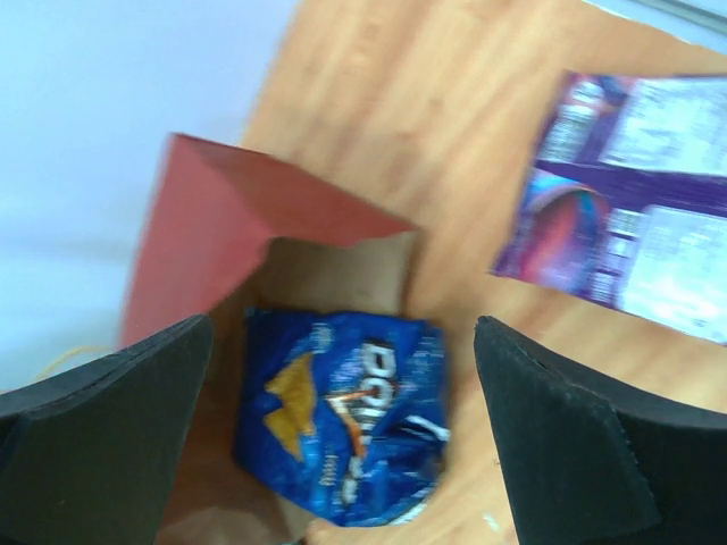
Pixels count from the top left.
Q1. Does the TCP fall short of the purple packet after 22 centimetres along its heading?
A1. No.

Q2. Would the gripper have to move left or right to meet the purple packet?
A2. Compared with the jaws, the purple packet is off to the right.

